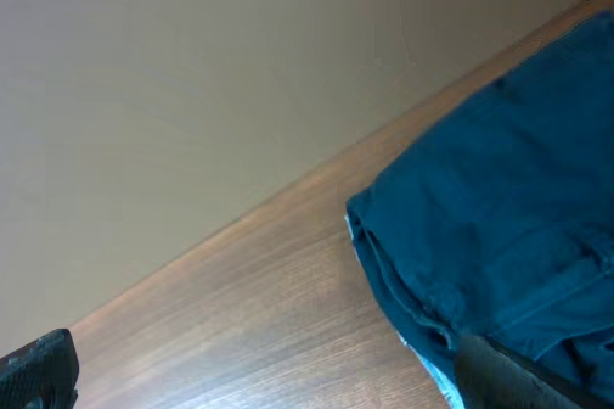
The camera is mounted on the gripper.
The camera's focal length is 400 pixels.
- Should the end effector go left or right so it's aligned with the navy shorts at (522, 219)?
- Right.
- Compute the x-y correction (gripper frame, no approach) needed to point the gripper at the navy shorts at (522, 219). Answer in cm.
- Right 16.9 centimetres, then down 4.9 centimetres.
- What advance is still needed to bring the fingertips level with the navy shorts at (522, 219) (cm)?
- ~17.0 centimetres.
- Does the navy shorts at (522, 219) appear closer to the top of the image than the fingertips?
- Yes.
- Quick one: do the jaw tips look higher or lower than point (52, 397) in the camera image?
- Higher.
